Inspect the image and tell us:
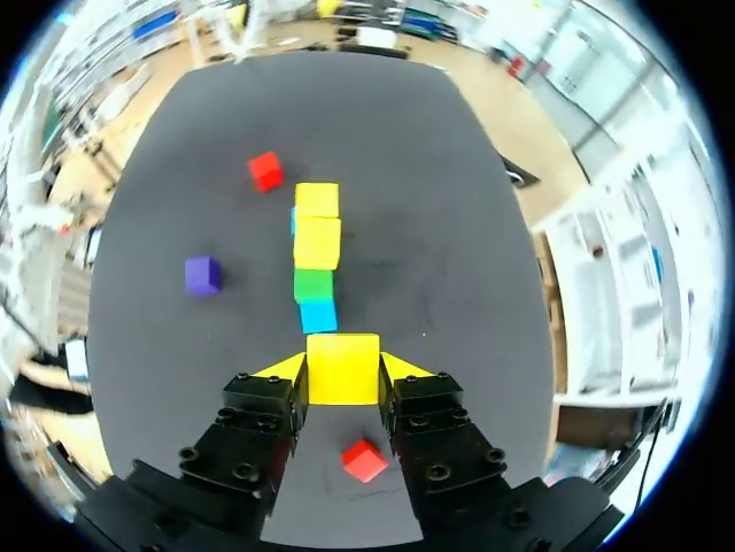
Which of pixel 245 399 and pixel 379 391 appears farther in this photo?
pixel 379 391

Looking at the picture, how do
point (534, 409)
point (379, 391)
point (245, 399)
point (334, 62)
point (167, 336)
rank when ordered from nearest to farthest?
point (245, 399) < point (379, 391) < point (167, 336) < point (534, 409) < point (334, 62)

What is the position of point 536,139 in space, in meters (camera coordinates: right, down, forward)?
(1.791, -1.238, 1.586)

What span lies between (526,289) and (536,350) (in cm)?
9.1

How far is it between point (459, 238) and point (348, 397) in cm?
25.1

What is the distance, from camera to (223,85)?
0.335m

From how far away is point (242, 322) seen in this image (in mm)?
225

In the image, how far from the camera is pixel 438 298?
0.259 metres

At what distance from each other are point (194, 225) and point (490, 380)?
0.405m

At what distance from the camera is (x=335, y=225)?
17.0 centimetres

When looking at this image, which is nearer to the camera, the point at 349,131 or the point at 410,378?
the point at 410,378

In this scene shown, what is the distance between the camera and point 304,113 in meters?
0.322

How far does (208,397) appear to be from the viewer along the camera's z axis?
0.637ft

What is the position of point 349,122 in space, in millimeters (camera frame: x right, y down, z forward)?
(-3, -222, 325)

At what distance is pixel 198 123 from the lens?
0.297m

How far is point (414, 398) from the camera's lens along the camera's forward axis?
0.070 metres

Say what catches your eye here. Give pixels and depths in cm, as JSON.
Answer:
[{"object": "loose yellow cube", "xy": [340, 359], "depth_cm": 10.9}]

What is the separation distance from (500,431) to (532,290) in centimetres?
20.3
